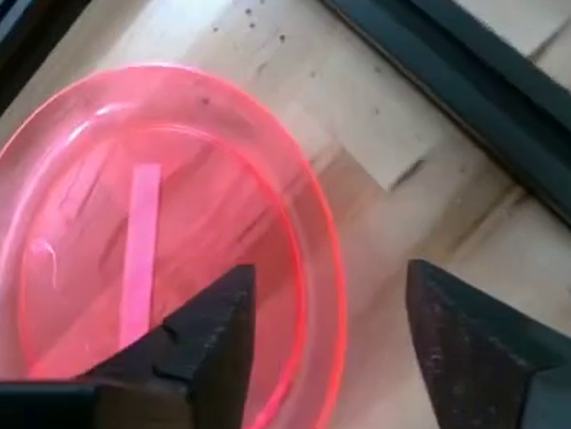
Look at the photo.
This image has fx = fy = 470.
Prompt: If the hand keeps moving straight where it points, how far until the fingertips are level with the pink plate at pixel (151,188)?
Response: Approx. 6.8cm.

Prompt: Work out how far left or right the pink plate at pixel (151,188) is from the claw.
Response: Left by 6.0cm.

